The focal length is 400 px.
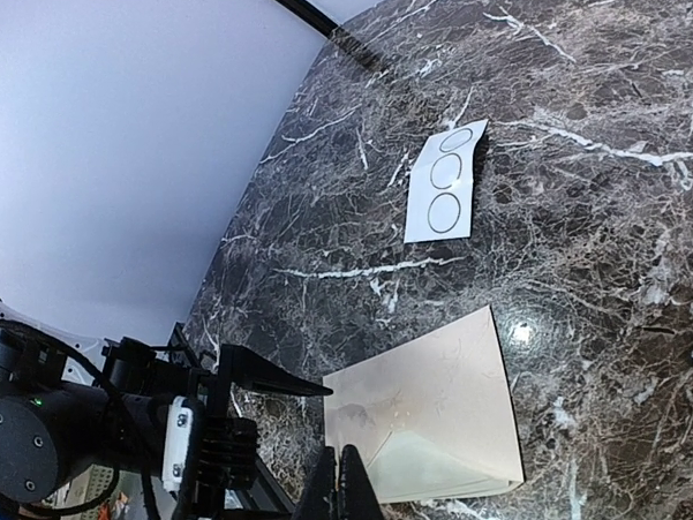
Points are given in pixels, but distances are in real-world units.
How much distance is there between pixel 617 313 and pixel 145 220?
0.714m

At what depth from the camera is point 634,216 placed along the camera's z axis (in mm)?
184

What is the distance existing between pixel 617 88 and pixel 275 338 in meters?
0.399

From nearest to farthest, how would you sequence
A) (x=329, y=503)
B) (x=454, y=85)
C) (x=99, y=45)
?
1. (x=329, y=503)
2. (x=454, y=85)
3. (x=99, y=45)

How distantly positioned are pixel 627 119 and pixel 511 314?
0.153 metres

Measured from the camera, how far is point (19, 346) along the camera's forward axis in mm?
204

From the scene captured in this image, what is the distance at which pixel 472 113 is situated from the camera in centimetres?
32.5

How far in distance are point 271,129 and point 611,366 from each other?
28.92 inches

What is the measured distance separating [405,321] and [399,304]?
0.016m

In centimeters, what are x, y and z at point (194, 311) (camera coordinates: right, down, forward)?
(-27.3, 9.3, 67.0)

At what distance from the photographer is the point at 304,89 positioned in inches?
27.82

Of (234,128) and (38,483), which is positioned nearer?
(38,483)

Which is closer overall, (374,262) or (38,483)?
(38,483)

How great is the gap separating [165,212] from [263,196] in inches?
8.17

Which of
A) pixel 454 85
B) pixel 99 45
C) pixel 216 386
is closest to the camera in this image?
pixel 216 386

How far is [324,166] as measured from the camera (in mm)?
502

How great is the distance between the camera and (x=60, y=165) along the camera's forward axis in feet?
1.848

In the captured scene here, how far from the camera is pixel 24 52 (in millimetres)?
481

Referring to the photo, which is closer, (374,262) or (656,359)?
(656,359)

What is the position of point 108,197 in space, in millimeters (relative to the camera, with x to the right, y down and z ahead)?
(-429, -113, 621)

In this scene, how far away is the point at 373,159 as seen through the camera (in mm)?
418

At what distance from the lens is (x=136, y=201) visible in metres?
0.649

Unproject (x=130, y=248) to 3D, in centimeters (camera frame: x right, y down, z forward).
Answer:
(-39.7, -2.1, 65.4)
